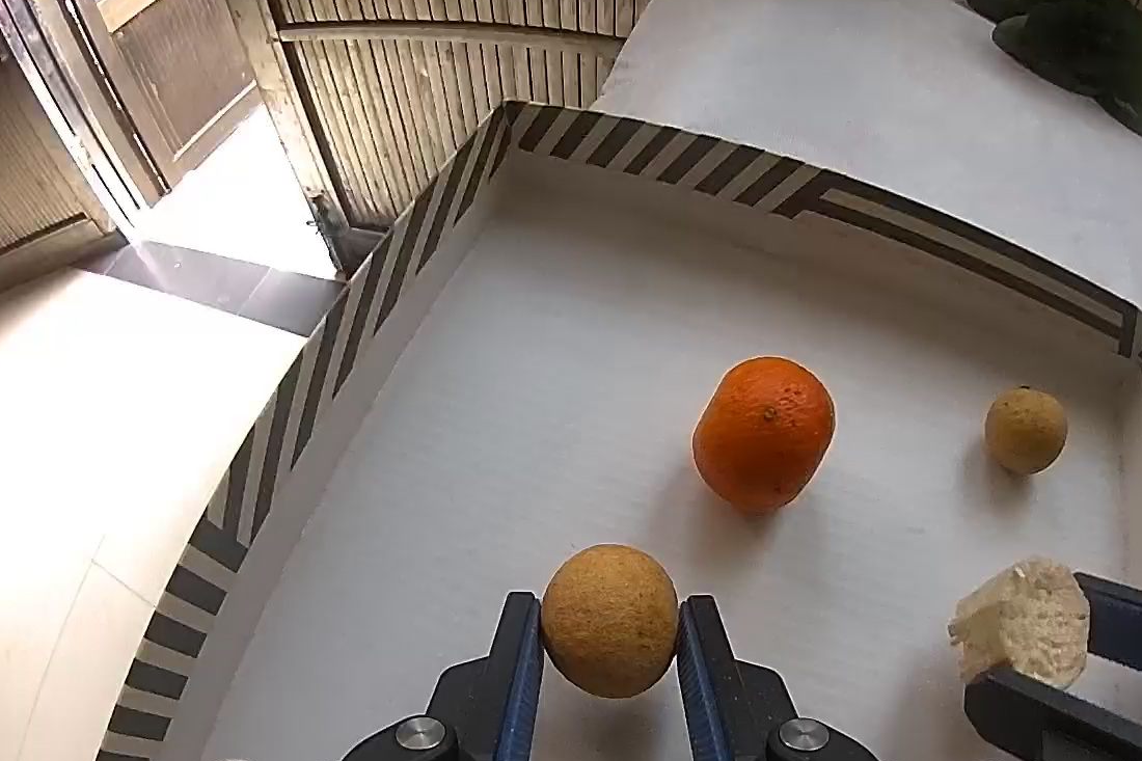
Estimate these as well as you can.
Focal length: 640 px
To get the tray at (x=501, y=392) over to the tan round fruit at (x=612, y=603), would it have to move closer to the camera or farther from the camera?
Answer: Closer
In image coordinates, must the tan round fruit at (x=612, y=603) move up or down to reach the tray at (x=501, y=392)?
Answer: Up
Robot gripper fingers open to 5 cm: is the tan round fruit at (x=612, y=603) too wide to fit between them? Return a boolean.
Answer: False
